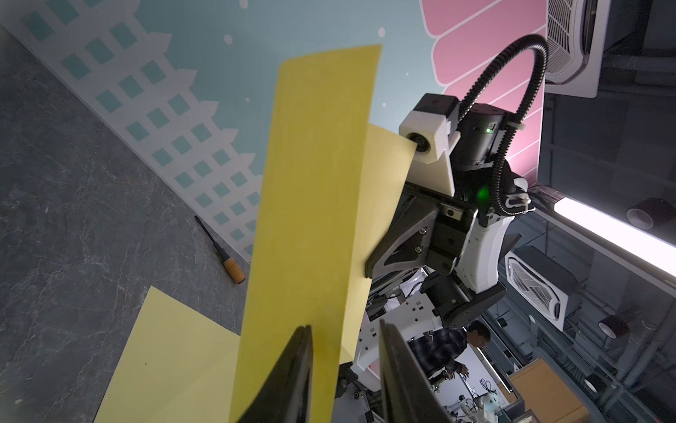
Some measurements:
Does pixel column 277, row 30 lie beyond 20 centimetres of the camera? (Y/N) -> Y
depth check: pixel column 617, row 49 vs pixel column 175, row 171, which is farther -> pixel column 617, row 49
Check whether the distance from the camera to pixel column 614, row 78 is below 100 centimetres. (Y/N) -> N
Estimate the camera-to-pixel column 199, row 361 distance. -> around 35.1 centimetres
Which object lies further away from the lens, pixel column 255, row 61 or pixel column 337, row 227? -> pixel column 255, row 61
